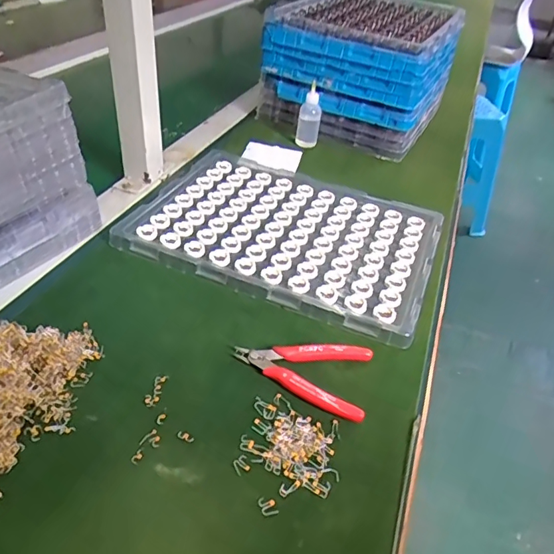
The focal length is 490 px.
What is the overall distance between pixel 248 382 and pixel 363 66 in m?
0.551

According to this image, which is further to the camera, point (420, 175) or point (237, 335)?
point (420, 175)

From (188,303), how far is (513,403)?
1.186 meters

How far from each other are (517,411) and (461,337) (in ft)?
0.893

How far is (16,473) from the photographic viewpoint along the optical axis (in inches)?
13.69

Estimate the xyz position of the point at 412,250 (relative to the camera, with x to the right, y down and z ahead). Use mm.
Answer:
(165, -32, 599)

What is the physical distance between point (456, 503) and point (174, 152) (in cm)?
95.6

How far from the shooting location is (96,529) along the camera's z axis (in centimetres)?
32.4

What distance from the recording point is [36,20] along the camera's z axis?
1149mm

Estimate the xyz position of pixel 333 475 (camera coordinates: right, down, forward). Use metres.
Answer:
(0.043, 0.151, 0.375)

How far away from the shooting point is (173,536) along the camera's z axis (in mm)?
326

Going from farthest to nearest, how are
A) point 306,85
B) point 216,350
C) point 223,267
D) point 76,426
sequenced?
point 306,85 → point 223,267 → point 216,350 → point 76,426

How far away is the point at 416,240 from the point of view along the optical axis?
616 millimetres

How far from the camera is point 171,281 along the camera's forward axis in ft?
1.708

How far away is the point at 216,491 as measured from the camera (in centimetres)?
35.4

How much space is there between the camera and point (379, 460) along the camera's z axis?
389mm

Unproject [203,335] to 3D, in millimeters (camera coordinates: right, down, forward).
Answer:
(-70, 55, 471)

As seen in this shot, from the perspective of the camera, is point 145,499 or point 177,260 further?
point 177,260

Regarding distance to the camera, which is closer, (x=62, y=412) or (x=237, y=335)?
(x=62, y=412)

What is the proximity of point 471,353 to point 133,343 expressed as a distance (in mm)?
1278

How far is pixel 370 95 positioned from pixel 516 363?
42.23 inches

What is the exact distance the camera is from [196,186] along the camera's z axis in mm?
662

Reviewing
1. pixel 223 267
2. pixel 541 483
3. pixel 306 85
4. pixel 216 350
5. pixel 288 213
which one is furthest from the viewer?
pixel 541 483
